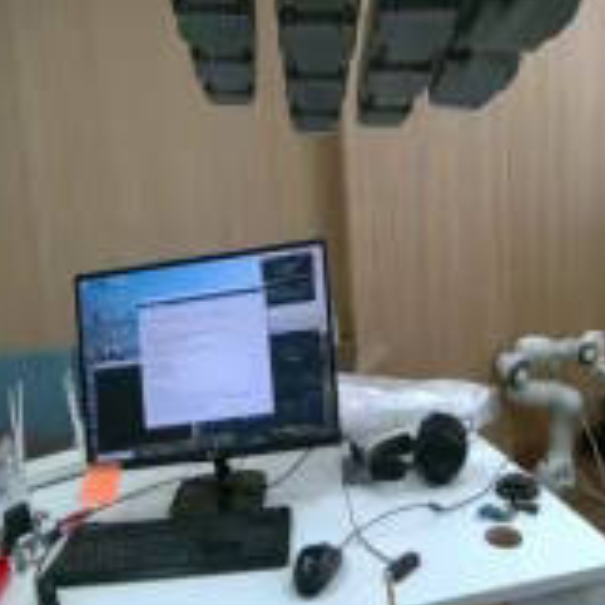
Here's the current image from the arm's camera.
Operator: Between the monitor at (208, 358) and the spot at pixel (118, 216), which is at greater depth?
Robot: the spot at pixel (118, 216)
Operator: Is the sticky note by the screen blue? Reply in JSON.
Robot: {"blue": false, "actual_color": "orange"}
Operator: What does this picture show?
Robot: A white desk with a lit monitor, a black keyboard, a mouse and headphones, with a white robot arm to the right and dark gripper fingers at the top.
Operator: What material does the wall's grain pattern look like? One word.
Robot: Wood
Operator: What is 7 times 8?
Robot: It's 56.
